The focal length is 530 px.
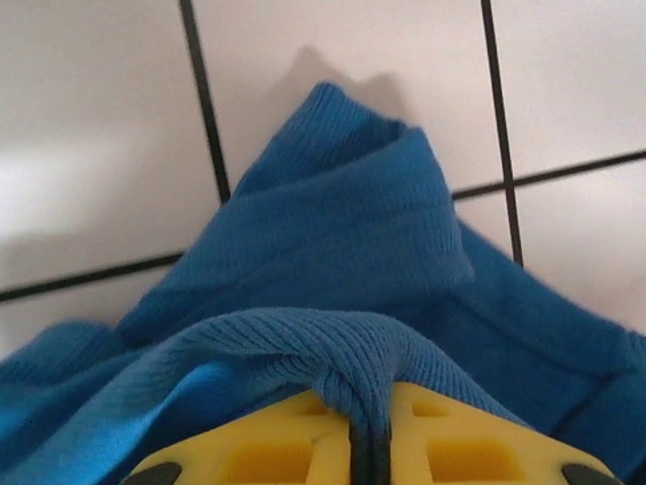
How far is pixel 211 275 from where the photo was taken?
0.515 feet

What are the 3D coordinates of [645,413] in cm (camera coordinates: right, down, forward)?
(11.7, 6.2, 18.4)

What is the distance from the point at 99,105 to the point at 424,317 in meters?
0.121

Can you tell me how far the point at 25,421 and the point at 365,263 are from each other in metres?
0.098

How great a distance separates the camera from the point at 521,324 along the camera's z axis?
0.627 ft

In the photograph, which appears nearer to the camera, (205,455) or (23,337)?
(205,455)

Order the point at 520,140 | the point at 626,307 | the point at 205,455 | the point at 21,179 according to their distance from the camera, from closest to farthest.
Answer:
1. the point at 205,455
2. the point at 21,179
3. the point at 520,140
4. the point at 626,307

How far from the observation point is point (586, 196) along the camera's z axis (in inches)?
7.77

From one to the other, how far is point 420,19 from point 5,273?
5.81 inches

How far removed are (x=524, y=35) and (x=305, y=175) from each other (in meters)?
0.096

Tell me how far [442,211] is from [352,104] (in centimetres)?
4.4

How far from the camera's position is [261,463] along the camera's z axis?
2.85 inches

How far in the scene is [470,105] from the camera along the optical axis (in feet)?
0.590

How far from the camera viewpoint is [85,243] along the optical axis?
0.514 ft

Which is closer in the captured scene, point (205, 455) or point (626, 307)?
point (205, 455)

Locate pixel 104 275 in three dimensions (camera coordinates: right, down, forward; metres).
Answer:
(-0.064, 0.009, 0.159)

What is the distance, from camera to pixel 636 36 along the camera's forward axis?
7.58 inches

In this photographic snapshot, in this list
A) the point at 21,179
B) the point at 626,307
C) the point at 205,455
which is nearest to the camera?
the point at 205,455

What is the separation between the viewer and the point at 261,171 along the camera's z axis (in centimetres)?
16.2

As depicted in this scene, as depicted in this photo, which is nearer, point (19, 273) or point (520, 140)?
point (19, 273)

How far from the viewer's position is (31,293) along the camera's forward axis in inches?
6.11

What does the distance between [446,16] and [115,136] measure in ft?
0.371

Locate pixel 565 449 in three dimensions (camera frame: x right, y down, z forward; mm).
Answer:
(31, 27, 67)
